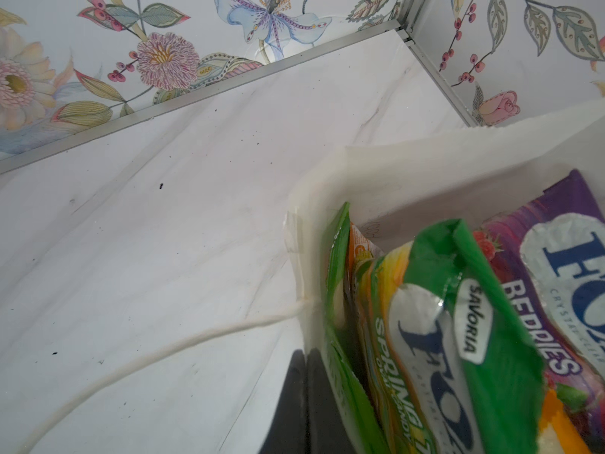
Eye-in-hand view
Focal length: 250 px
The depth of the point at x=106, y=384 is 297 mm.
When the point at x=396, y=64 and the point at x=9, y=15 are compared by camera distance, the farther is the point at x=396, y=64.
The 3D distance between the point at x=167, y=227 and the point at x=396, y=64 comes to 458 mm.
Along the optical axis, the point at x=298, y=31 is offset behind the point at x=5, y=184 by 94 mm.
From the lens, the point at x=167, y=227 is about 349 mm away.
Relative to the camera, the point at x=125, y=174 sits at a depth of 364 mm.
